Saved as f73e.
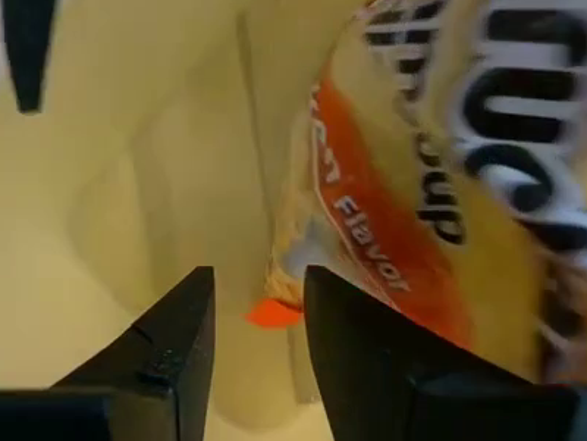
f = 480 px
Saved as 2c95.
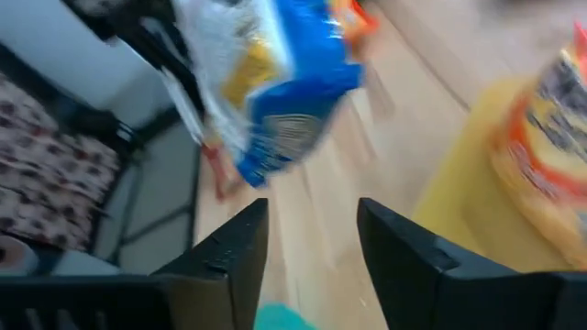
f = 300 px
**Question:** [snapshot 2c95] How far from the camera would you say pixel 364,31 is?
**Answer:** 440 millimetres

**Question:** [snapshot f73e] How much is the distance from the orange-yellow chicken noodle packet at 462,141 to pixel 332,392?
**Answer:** 53 millimetres

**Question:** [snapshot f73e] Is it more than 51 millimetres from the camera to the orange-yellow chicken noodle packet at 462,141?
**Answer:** yes

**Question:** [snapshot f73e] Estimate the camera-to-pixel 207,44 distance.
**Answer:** 158 millimetres

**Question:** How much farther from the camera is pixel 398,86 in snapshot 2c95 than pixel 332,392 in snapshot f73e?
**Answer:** 271 millimetres

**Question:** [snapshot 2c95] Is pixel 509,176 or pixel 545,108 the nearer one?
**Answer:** pixel 545,108

